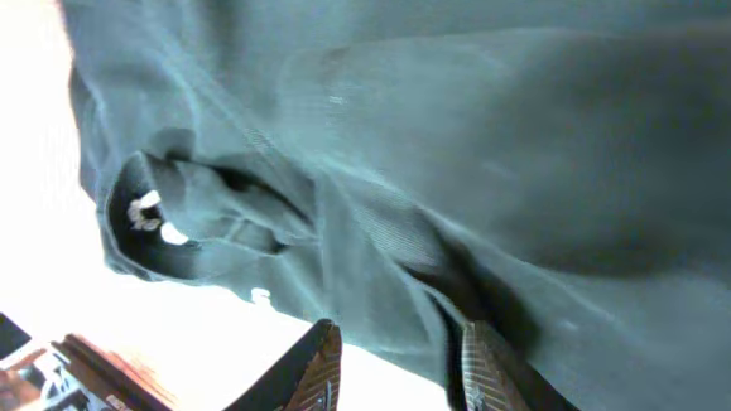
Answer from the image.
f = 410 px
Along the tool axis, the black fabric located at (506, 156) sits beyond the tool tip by 2.5 inches.
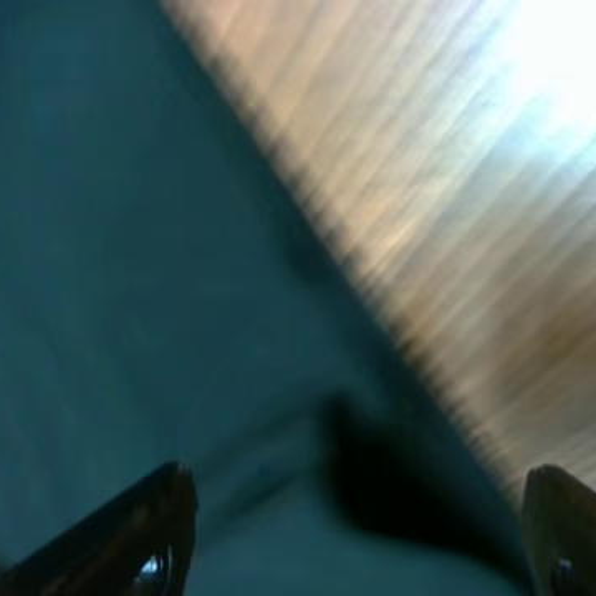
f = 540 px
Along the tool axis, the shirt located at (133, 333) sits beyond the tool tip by 3.9 inches.
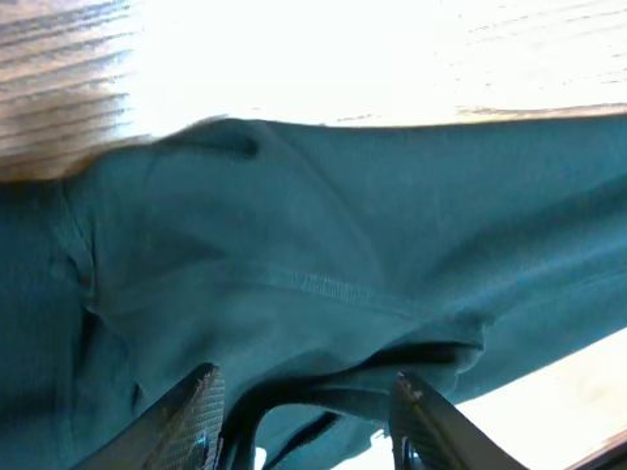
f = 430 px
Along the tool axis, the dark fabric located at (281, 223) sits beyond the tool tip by 4.2 inches.
